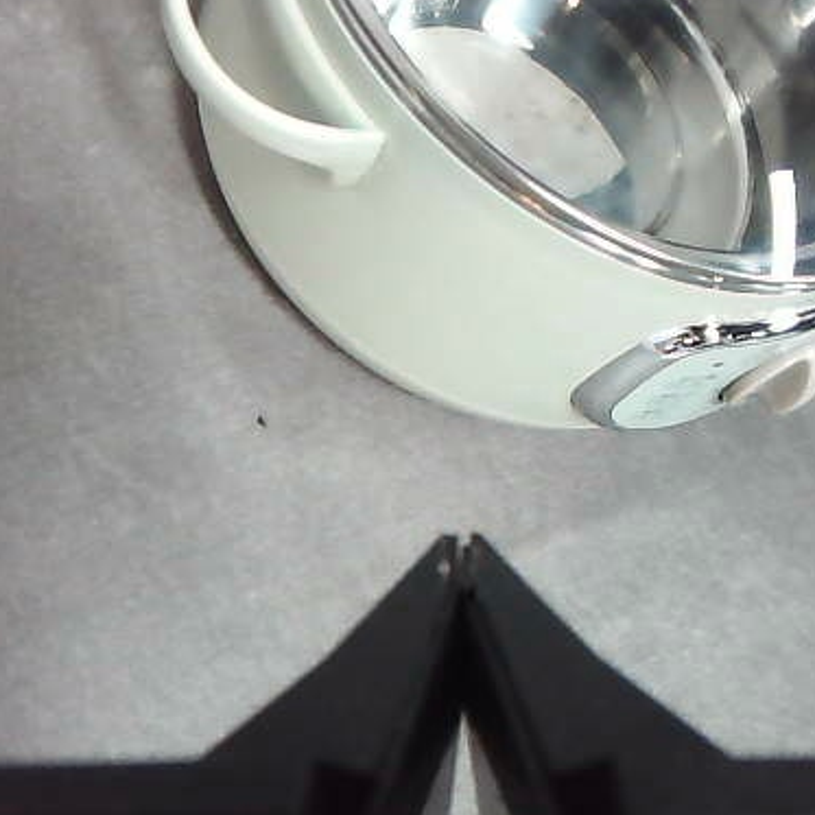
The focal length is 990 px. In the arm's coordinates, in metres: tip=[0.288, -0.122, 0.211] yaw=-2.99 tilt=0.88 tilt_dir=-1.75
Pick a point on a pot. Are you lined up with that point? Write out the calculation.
Pot: at (403, 280)
Where the gripper would land, going straight down: (221, 737)
Gap right in the picture ≈ 0.027 m
Gap up in the picture ≈ 0.117 m
Picture right, in the arm's axes = (cos(yaw), sin(yaw)) = (cos(-2.99), sin(-2.99)) = (-0.989, -0.151)
Picture up, in the arm's axes = (-sin(yaw), cos(yaw)) = (0.151, -0.989)
Move = gap right · picture right + gap up · picture up = 0.027 · (-0.989, -0.151) + 0.117 · (0.151, -0.989) = (-0.009, -0.120) m
New position = tip + move = (0.288, -0.122) + (-0.009, -0.120) = (0.279, -0.242) m
Length of the move = √((-0.009)² + (-0.120)²) = 0.120 m
Lined up (within 0.02 m)? 0.120 ≥ 0.02, so no
